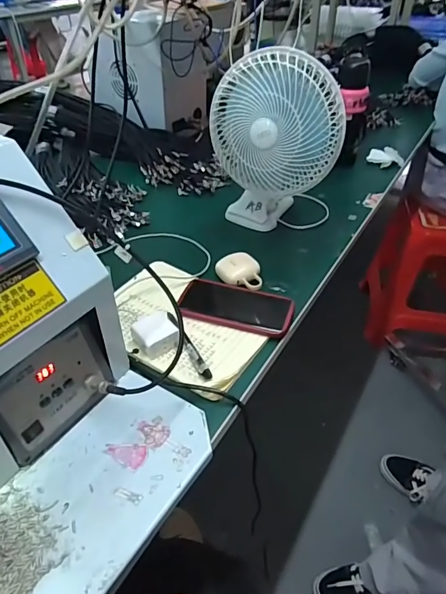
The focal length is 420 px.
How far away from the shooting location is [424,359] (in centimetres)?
141.9

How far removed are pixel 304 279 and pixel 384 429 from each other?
0.889 m

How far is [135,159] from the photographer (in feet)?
3.285

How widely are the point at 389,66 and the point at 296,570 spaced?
1.880 meters

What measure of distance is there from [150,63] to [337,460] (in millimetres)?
1231

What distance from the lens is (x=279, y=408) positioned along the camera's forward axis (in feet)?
4.434

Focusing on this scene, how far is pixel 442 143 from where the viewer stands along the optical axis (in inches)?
51.01

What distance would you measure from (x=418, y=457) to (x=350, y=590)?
44.2 centimetres

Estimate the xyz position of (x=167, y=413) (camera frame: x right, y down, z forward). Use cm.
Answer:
(-6.3, 13.3, 48.3)

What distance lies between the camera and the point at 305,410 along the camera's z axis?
54.16 inches

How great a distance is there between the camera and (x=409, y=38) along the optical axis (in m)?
1.667

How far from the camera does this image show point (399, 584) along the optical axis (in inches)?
34.70

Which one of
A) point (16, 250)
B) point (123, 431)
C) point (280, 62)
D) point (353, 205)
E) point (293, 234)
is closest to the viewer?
point (16, 250)

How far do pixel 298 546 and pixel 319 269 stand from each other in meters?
0.850

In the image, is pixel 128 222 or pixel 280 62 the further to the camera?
pixel 128 222

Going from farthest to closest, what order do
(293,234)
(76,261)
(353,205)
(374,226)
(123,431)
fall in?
(374,226) > (353,205) > (293,234) > (123,431) > (76,261)

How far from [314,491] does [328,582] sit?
0.914ft

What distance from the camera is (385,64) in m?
1.790

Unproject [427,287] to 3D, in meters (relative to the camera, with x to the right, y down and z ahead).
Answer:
(0.950, -0.043, 1.973)

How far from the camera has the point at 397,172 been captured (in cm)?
100.9

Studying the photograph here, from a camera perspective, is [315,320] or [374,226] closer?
[315,320]

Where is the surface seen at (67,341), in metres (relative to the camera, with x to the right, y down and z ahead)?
(-0.165, 0.047, 0.450)

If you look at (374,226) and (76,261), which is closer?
(76,261)
